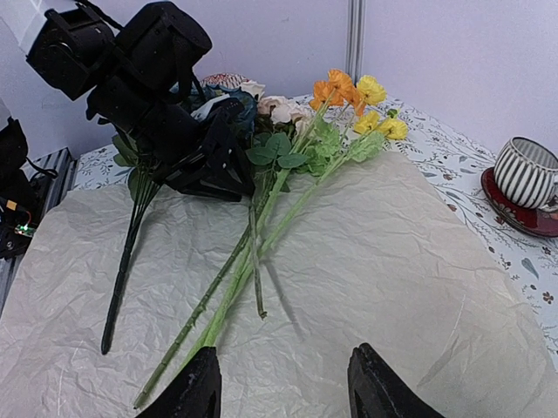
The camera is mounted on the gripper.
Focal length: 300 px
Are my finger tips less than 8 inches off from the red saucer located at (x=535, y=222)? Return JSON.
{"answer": false}
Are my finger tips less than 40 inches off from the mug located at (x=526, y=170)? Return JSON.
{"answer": true}
